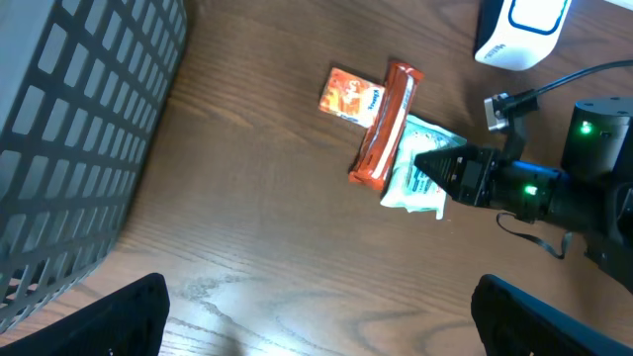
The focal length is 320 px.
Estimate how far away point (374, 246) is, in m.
0.435
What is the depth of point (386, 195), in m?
0.432
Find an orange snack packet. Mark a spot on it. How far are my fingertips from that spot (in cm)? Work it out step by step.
Where the fingertips would meet: at (315, 292), depth: about 9.5 cm
Orange snack packet: at (379, 147), depth: about 42.3 cm
Ahead = object depth - fingertip depth = 42.3 - 9.5 = 32.8 cm
Right of the fingertips: about 8.1 cm
Down from the fingertips: about -7.4 cm
Distance = sqrt(ahead^2 + right^2 + down^2) = sqrt(32.8^2 + 8.1^2 + (-7.4)^2) = 34.6 cm
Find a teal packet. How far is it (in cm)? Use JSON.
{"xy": [413, 193], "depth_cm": 42.6}
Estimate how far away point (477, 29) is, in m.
0.479
